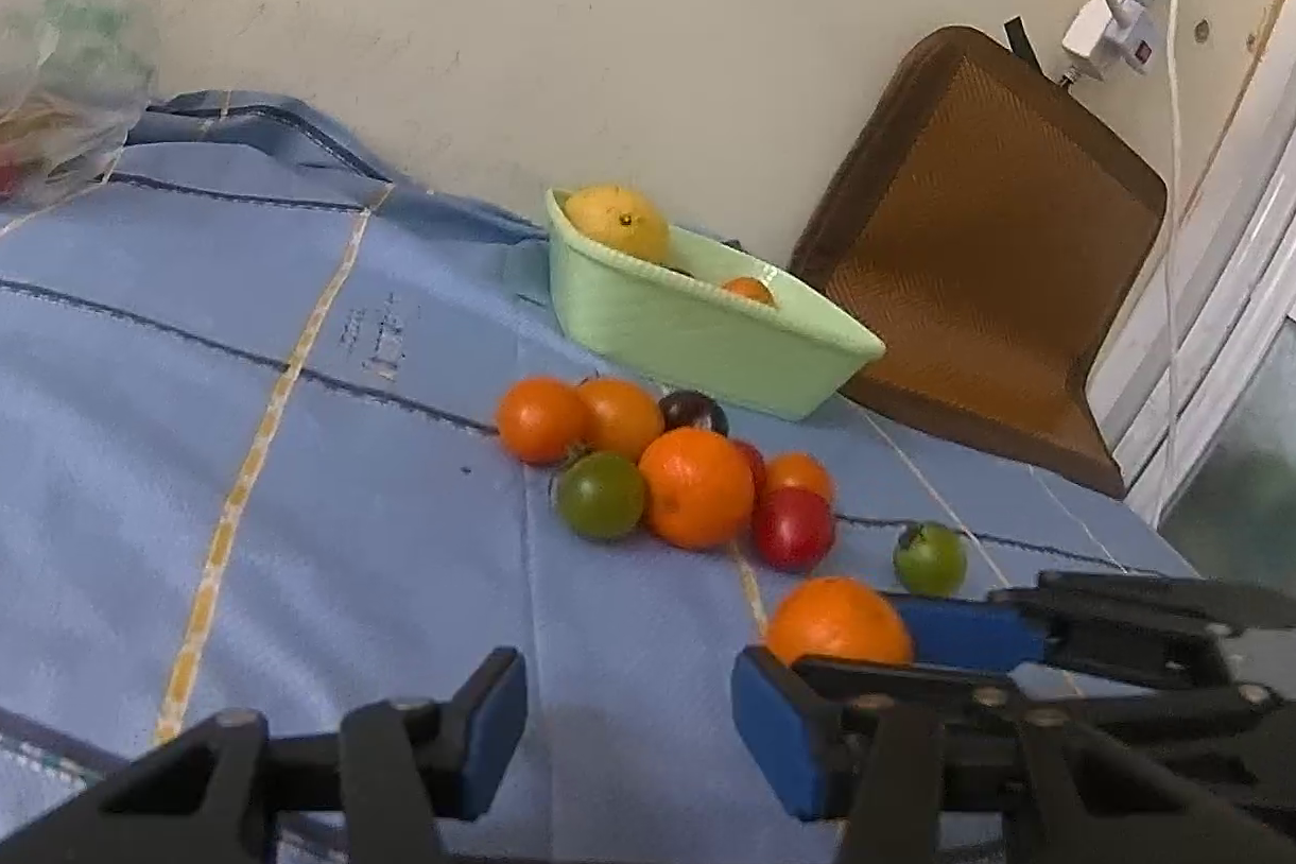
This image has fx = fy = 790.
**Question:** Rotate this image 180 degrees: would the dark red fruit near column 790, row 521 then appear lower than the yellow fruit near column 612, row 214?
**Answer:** no

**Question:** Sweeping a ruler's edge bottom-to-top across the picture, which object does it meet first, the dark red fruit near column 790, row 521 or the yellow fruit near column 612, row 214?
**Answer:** the dark red fruit

